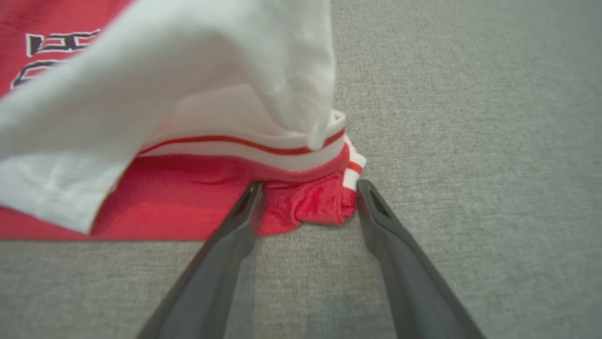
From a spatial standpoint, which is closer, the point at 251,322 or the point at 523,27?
the point at 251,322

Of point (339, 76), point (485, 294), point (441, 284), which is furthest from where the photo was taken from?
point (339, 76)

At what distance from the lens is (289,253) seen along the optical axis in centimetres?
8.8

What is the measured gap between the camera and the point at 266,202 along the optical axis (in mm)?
96

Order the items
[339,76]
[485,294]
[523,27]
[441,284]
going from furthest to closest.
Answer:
[523,27] > [339,76] > [485,294] > [441,284]

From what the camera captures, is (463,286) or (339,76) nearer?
(463,286)

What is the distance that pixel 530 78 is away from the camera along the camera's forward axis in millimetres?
133

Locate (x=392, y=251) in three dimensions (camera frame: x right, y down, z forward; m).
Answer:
(0.029, 0.026, 0.072)

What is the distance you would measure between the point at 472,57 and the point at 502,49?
28 millimetres

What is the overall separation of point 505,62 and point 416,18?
6.5cm

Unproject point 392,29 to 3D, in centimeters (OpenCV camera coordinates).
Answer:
(6.3, -9.3, 15.4)

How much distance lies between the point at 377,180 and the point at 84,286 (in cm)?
12.2

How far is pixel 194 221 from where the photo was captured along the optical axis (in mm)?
92

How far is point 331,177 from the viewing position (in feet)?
0.324

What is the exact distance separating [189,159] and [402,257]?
0.092 m

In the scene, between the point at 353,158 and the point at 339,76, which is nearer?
the point at 353,158

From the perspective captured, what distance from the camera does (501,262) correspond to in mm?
85

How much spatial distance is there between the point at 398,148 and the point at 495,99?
0.230ft

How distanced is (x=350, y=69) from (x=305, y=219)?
0.301 ft

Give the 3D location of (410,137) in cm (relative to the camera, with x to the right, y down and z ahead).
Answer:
(5.4, -1.5, 11.2)

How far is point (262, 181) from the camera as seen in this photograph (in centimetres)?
9.9

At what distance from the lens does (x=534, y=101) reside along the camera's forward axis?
124 millimetres

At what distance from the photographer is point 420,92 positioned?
4.93 inches
